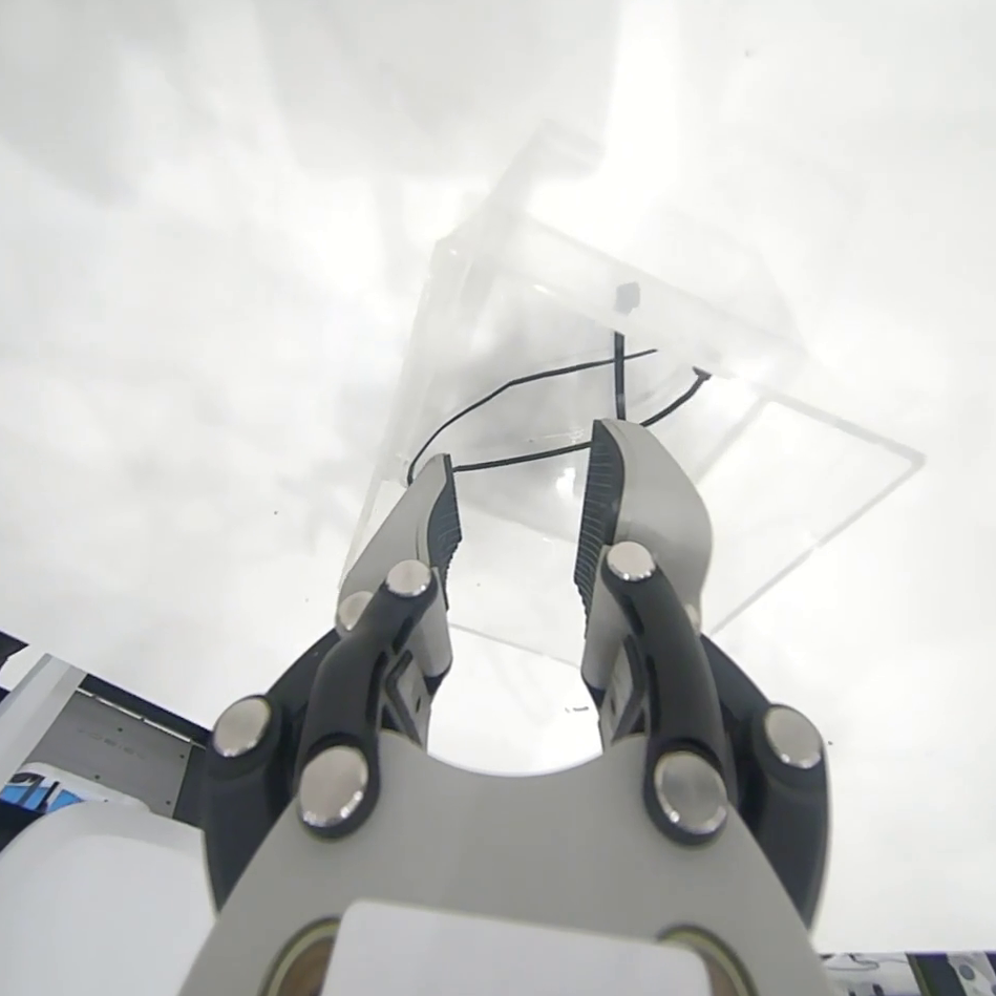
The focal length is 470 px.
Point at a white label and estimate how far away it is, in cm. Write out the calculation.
Pixel: (412, 975)
Edge pixels: (327, 973), (706, 973)
Size in pixels = 706 - 327 = 379 px
Actual size ≈ 3.5 cm
Depth = focal length × actual size / size in pixels = 470 × 3.5 / 379 = 4.3 cm
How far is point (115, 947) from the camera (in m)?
0.270
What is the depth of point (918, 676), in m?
0.191
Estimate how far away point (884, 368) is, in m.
0.120
